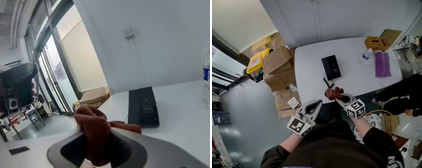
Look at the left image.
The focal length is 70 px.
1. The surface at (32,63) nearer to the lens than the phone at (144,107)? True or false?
True
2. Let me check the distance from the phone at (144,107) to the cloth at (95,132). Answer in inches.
10 inches
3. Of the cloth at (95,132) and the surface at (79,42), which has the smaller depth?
The cloth at (95,132)
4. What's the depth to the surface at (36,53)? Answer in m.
1.75 metres
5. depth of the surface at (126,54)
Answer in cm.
63 centimetres
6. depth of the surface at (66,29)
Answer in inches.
47 inches
